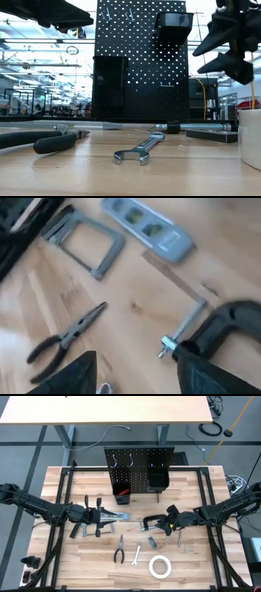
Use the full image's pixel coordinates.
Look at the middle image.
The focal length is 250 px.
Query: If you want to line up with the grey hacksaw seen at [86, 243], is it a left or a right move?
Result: Left
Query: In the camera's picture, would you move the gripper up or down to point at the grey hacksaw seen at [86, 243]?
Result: Up
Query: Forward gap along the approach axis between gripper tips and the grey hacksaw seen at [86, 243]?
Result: About 34.6 centimeters
